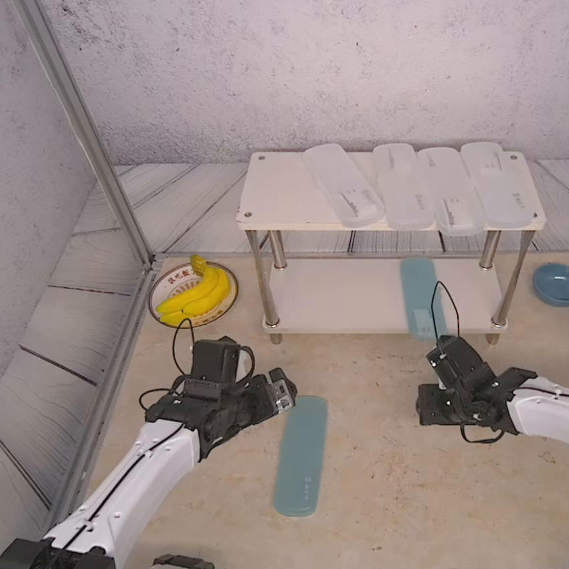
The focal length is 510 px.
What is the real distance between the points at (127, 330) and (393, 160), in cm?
71.7
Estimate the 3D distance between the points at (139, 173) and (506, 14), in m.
0.796
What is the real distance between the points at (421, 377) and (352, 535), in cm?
32.8
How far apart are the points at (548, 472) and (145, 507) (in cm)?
68.5
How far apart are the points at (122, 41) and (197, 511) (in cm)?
82.5
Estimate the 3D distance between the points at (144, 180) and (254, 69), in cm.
36.7
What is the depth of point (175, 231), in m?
1.225
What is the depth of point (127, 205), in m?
1.147
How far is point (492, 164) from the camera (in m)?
0.873
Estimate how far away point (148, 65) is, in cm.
92.4
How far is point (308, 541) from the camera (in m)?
0.822
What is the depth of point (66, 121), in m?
0.963
